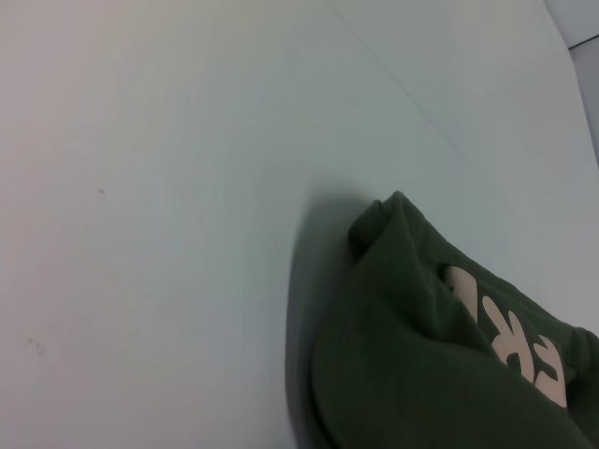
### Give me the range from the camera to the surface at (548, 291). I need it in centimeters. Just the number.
50.6

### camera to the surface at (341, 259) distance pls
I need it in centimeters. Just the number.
25.4

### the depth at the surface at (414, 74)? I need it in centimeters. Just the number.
39.8

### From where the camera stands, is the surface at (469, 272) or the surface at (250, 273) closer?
surface at (250, 273)

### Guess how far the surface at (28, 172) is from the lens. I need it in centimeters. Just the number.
14.8

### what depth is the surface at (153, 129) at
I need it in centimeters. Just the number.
18.7

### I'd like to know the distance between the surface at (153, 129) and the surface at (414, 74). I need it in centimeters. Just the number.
25.8

